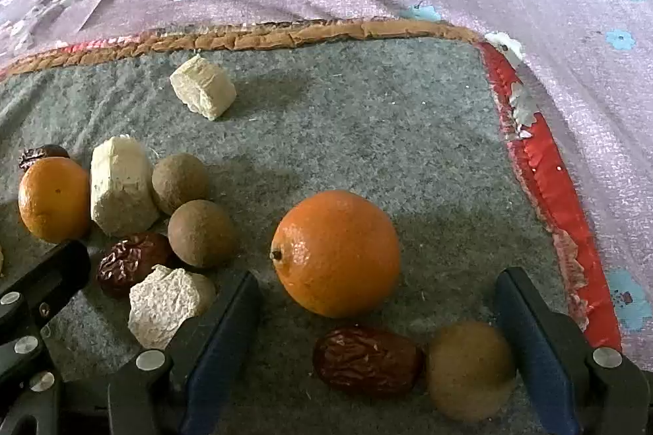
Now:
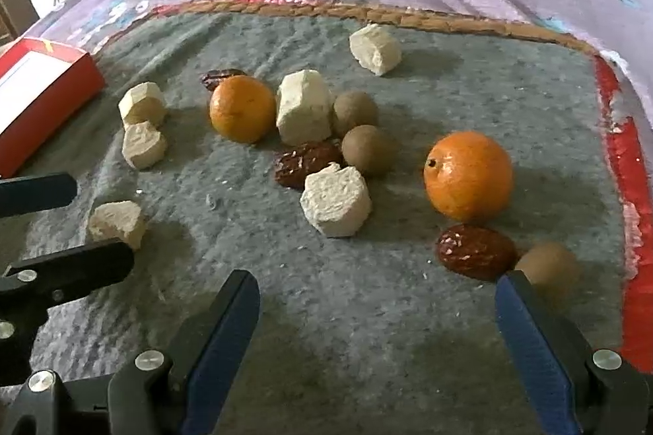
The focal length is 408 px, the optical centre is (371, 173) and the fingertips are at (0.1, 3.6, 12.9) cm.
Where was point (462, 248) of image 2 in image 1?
[345, 362]
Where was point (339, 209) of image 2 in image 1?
[174, 333]
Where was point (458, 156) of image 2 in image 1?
[312, 241]
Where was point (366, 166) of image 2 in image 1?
[202, 260]
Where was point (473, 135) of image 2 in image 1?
[331, 198]
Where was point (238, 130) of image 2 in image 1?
[53, 231]
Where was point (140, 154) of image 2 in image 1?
out of view
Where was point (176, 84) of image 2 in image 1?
[2, 171]
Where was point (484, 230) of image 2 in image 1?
[369, 335]
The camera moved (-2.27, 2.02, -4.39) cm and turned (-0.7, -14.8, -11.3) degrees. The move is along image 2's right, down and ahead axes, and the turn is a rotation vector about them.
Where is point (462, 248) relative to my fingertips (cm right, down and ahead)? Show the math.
In image 1: (345, 362)
Lens distortion: noticeable, but triangulation still works here
Corrected for the turn = (345, 362) rotated by (0.7, 14.8, 11.3) degrees = (414, 359)
Parallax in y = 359 - 248 = 111 px
Pixels from centre = 359 - 173 = 186 px
Depth = (focal length * move down - pixels from centre * move ahead) / parallax = (408 * 2.02 - 186 * (-4.39)) / 111 = (824.16 - (-816.54)) / 111 = 1640.7 / 111 = 14.8 cm
Right of the camera = (x - centre x) * depth / focal length = (462 - 371) * 14.8 / 408 = 3.3 cm
Down from the camera = (y - centre y) * depth / focal length = (248 - 173) * 14.8 / 408 = 2.7 cm
From the fingertips = (right, down, depth) - fingertips = (3.3, 2.7, 14.8) - (0.1, 3.6, 12.9) = (3.2, -0.9, 1.9) cm
Would the fingertips close on that exact spot? no
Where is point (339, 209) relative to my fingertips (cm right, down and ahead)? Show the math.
In image 1: (174, 333)
Lens distortion: too large to triangulate
Depth ≈ 15.1 cm
Right of the camera = (x - centre x) * depth / focal length = (339 - 371) * 15.1 / 408 = -1.2 cm
Down from the camera = (y - centre y) * depth / focal length = (209 - 173) * 15.1 / 408 = 1.3 cm
From the fingertips = (right, down, depth) - fingertips = (-1.2, 1.3, 15.1) - (0.1, 3.6, 12.9) = (-1.3, -2.3, 2.2) cm
Would the fingertips close on that exact spot? no
